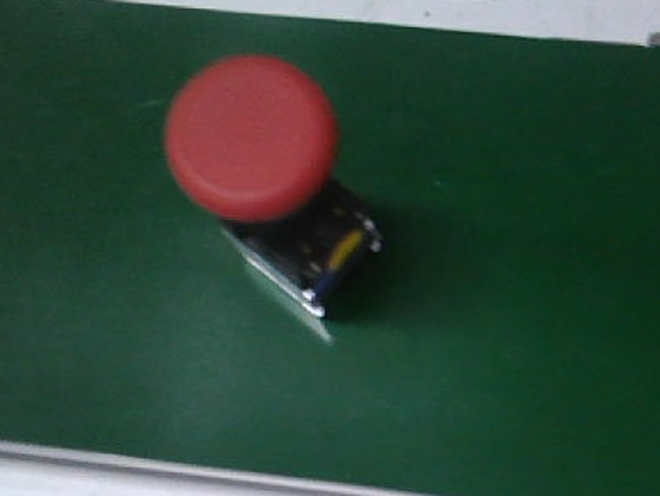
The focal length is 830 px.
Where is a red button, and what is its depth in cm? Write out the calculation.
Location: (251, 124)
Edge pixels: (165, 138), (335, 138)
Size in the image = 335 - 165 = 170 px
True size ≈ 3.8 cm
Distance = focal length · true size / size in the image = 830 · 3.8 / 170 = 18.6 cm
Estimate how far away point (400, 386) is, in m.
0.25
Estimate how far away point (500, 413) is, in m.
0.24
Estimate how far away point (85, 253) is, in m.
0.26
